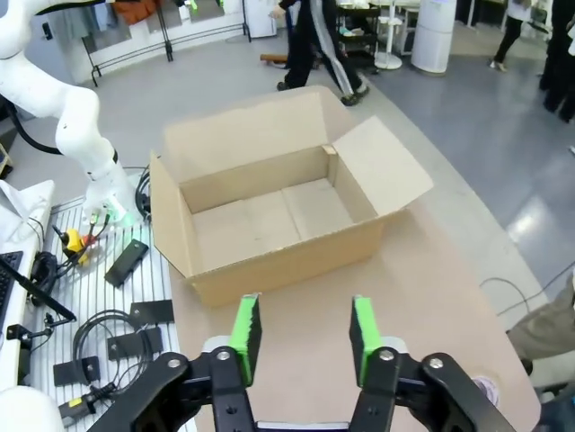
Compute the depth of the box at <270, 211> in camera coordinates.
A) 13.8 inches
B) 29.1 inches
B
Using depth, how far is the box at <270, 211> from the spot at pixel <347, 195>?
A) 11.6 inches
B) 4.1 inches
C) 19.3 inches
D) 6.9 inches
D
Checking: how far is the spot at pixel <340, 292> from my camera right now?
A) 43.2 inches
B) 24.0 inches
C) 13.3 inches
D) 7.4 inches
B
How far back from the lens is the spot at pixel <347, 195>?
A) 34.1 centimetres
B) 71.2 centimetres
B
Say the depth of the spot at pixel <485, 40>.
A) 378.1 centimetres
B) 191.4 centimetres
A
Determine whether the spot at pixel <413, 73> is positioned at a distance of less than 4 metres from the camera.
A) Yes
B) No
A
